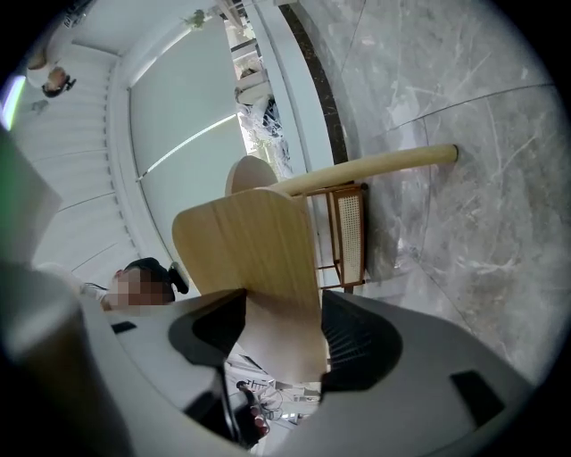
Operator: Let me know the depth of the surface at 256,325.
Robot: ~10.4 cm
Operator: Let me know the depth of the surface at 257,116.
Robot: ~79.4 cm
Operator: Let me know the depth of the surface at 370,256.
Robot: ~74.0 cm
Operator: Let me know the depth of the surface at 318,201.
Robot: ~98.3 cm
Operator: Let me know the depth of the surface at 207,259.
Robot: ~8.7 cm
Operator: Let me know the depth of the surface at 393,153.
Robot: ~17.7 cm
